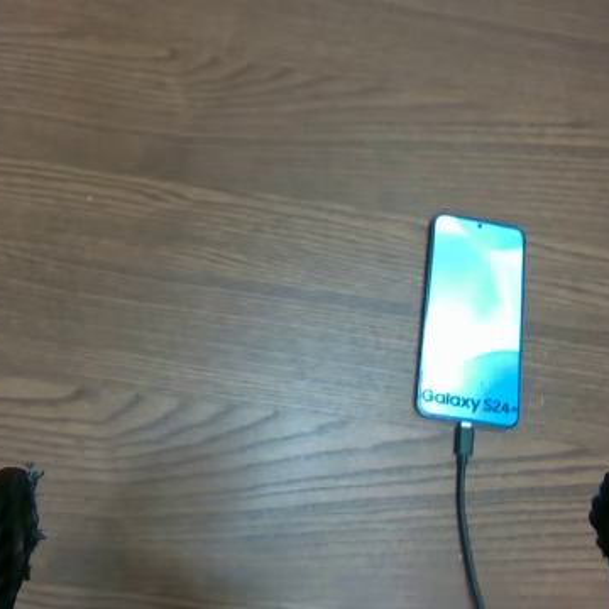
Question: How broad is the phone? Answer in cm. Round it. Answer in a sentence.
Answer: The physical width of the phone comes out to 8 cm.

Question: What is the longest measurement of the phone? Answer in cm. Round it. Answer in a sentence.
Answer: The overall length of the phone works out to 16 cm.

